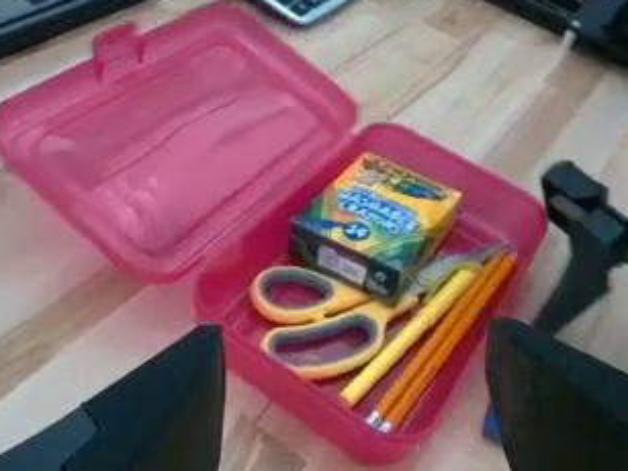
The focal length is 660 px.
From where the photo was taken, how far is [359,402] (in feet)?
1.133

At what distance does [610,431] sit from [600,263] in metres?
0.316

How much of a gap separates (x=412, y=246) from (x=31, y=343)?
212mm

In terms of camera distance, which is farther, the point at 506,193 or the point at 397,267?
the point at 506,193

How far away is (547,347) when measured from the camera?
0.308ft

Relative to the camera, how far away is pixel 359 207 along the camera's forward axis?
40.0 centimetres

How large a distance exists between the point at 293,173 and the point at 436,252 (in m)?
0.107

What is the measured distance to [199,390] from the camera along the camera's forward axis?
0.274 feet

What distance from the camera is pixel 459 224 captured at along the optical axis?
458mm

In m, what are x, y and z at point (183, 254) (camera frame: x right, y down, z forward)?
(-0.072, 0.011, 0.365)

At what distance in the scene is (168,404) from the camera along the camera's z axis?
0.074 m

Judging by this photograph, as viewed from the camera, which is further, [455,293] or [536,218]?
[536,218]

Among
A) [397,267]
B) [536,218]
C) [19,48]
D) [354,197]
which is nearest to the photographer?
[397,267]

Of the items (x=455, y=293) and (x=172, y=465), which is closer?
(x=172, y=465)

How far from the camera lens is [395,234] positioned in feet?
1.270

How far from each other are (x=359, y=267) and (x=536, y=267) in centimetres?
14.4

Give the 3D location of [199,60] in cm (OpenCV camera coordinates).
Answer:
(-8.0, -12.2, 46.2)

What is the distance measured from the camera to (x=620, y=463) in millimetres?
70

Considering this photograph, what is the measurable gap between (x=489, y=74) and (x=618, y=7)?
0.192m

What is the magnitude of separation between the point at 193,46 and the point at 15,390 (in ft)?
0.853

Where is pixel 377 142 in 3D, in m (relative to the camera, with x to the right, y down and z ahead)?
(0.044, -0.065, 0.465)

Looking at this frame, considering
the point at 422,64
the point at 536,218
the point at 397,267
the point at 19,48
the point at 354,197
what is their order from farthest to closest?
the point at 422,64 → the point at 19,48 → the point at 536,218 → the point at 354,197 → the point at 397,267

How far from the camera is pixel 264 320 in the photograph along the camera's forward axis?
37.0 cm
